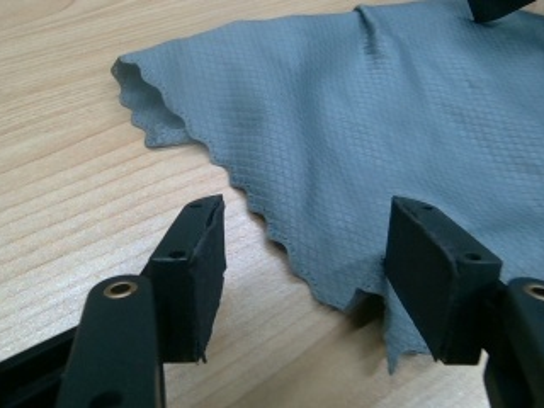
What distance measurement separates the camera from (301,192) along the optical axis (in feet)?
0.391

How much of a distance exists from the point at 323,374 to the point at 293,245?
3.9 centimetres

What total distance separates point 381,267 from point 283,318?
1.37 inches

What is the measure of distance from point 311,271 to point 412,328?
34 millimetres

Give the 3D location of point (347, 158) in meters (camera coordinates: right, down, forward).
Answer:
(0.028, -0.017, 0.137)

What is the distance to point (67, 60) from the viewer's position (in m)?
0.168

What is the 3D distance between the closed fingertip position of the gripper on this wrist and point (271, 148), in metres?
0.031

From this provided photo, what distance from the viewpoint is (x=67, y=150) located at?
0.141m

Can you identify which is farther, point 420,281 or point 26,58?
point 26,58

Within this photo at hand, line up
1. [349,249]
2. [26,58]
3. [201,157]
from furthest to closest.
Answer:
[26,58] → [201,157] → [349,249]

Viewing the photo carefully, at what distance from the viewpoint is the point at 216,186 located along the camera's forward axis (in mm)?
138

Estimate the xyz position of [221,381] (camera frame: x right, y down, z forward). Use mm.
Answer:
(-14, 50, 103)

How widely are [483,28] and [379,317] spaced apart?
186mm

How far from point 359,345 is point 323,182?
0.174ft

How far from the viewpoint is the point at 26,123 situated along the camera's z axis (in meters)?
0.146

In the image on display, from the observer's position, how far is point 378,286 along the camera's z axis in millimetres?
103

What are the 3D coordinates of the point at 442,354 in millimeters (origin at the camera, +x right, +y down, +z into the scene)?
(33, 29, 72)

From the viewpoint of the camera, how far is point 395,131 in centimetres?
15.5

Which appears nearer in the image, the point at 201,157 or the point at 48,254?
the point at 48,254

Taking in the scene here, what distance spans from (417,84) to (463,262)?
5.13 inches

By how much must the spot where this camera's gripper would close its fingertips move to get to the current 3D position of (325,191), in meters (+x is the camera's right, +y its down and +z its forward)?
(0.008, -0.011, 0.010)

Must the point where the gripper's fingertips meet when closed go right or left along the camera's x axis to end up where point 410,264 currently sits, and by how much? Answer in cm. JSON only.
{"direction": "right", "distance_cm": 2.3}

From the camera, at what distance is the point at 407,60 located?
0.180m

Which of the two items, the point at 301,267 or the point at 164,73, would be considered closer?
the point at 301,267

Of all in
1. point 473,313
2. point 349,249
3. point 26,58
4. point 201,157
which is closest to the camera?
point 473,313

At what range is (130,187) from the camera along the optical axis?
13.5 cm

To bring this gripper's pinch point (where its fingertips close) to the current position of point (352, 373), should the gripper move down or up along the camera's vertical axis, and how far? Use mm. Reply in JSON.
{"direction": "down", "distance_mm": 43}
